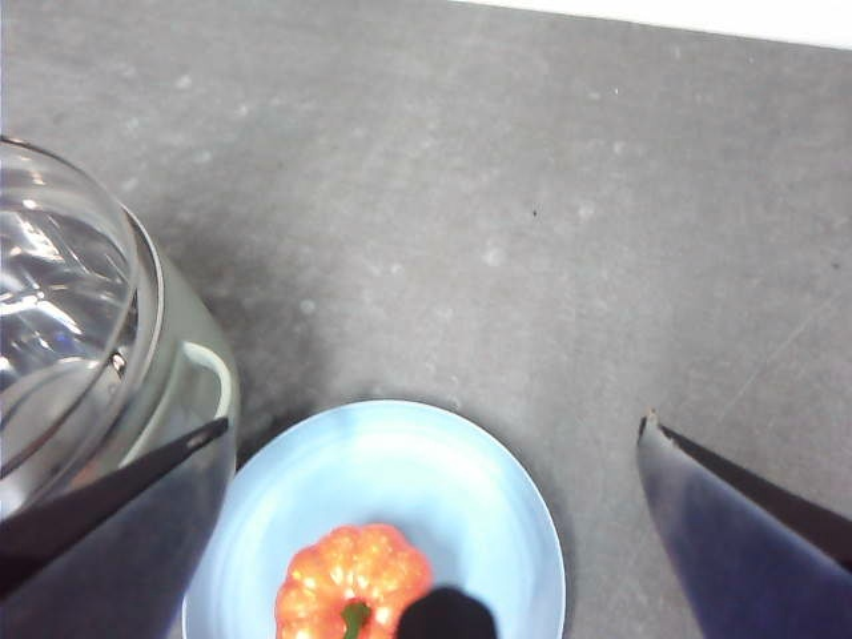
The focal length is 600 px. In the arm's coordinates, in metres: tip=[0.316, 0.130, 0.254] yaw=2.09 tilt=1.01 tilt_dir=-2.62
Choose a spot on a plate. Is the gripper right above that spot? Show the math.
Plate: pixel (401, 467)
Going straight down, the gripper lands at: (434, 629)
Gap right in the image ≈ -0.022 m
Gap up in the image ≈ 0.086 m
Image right, in the arm's axes = (cos(yaw), sin(yaw)) = (cos(2.09), sin(2.09)) = (-0.496, 0.868)
Image up, in the arm's axes = (-sin(yaw), cos(yaw)) = (-0.868, -0.496)
Move = gap right · image right + gap up · image up = -0.022 · (-0.496, 0.868) + 0.086 · (-0.868, -0.496) = (-0.064, -0.062) m
Target = tip + move = (0.316, 0.130) + (-0.064, -0.062) = (0.252, 0.068) m
Distance to move = √((-0.064)² + (-0.062)²) = 0.089 m
Lined up (within 0.02 m)? 0.089 ≥ 0.02, so no
